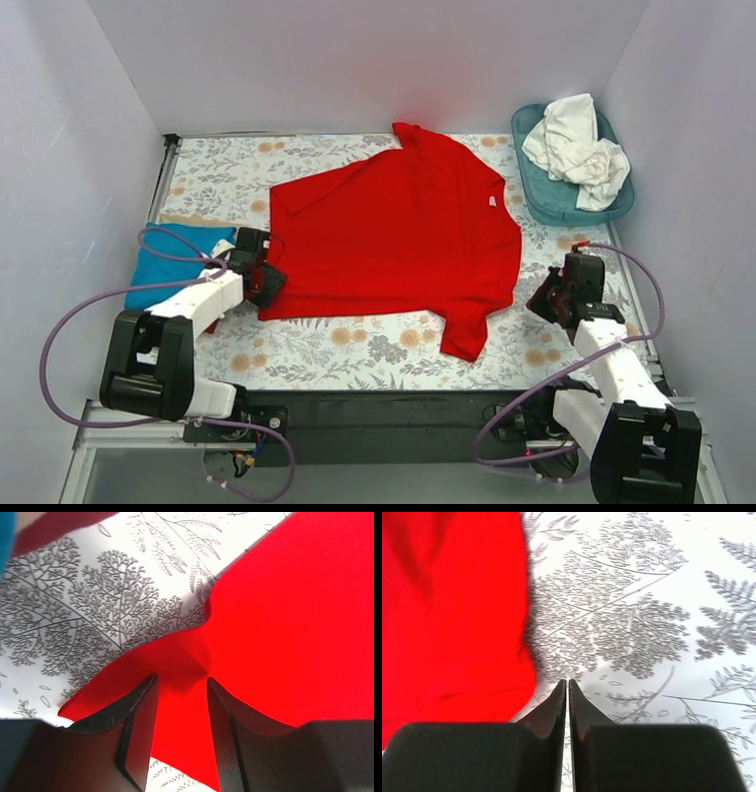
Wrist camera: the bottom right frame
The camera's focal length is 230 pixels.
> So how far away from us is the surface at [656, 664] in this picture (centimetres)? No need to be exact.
15
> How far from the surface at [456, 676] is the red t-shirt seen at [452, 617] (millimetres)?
55
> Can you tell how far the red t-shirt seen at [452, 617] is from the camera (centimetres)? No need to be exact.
20
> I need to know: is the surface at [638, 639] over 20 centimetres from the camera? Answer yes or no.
No.
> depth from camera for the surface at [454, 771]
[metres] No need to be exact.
0.03
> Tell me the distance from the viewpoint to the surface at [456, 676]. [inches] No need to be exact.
8
